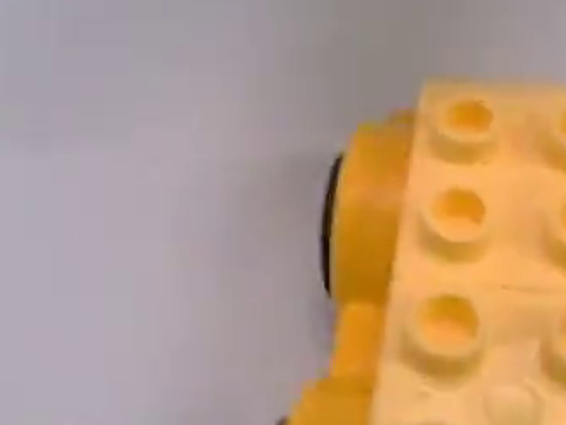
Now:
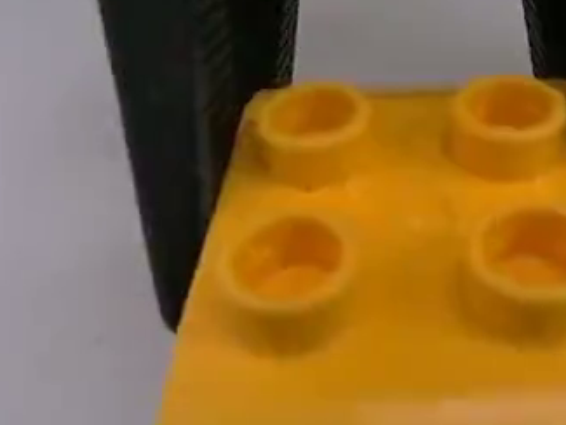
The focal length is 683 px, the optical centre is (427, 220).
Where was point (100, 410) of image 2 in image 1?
[271, 297]
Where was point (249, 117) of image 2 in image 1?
moved
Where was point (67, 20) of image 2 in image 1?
out of view
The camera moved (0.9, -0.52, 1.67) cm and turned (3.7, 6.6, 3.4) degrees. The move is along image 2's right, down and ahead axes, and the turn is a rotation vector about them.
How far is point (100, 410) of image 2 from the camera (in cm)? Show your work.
In image 1: (271, 297)
Lens distortion: small
Without the rotation = (271, 297) rotated by (-3.7, -6.6, -3.4) degrees = (190, 357)
Disparity in x = 190 − 100 = 90 px
Pixels from centre = 190 − 427 = -237 px
Depth = (focal length × move right − pixels from centre × move ahead) / disparity = (683 × 0.9 − (-237) × 1.67) / 90 = (614.7 − (-395.79)) / 90 = 1010.49 / 90 = 11.2 cm
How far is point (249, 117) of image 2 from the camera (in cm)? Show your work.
In image 1: it moved, so can't triangulate
Depth ≈ 7.1 cm
